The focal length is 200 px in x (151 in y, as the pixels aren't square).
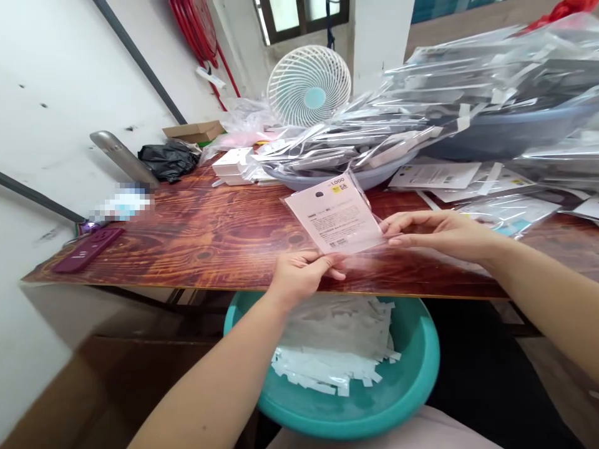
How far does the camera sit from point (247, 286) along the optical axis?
0.316 meters

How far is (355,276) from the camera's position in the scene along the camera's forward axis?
0.302 m

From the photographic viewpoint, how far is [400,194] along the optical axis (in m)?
0.438

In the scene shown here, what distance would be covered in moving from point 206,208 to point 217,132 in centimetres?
57.3

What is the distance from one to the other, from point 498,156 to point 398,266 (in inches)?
14.51

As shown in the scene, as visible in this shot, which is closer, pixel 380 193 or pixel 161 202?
pixel 380 193

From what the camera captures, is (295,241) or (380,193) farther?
(380,193)

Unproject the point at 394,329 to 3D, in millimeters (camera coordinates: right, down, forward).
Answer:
(160, 236, 344)

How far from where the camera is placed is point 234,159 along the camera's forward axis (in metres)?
0.573

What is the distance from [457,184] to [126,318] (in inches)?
42.35

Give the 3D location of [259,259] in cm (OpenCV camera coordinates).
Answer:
(-7.5, 8.6, 35.6)

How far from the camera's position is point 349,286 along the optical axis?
0.958 ft

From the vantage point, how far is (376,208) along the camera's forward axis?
41.8 centimetres

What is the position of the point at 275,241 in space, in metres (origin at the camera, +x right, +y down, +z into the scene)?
(-0.049, 0.044, 0.388)

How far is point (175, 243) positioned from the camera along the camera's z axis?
0.431 metres

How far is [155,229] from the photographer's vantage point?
49.0cm

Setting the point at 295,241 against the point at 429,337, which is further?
the point at 295,241

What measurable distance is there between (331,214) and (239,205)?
33.2 cm

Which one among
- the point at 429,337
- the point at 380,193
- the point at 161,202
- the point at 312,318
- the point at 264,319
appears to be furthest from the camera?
the point at 161,202

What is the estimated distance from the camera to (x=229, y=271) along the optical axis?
1.132ft

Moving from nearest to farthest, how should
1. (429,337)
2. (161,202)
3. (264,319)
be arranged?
(264,319), (429,337), (161,202)

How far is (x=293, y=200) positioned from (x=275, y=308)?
178mm

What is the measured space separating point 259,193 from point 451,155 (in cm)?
46.9
